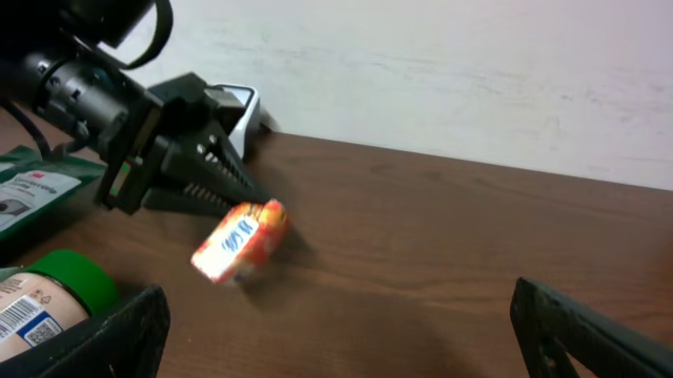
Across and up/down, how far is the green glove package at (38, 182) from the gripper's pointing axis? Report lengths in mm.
left: 306 mm; down: 68 mm
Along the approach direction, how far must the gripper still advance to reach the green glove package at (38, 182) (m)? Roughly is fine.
about 0.25 m
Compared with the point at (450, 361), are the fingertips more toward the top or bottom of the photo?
top
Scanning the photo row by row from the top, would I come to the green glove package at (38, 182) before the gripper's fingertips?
yes
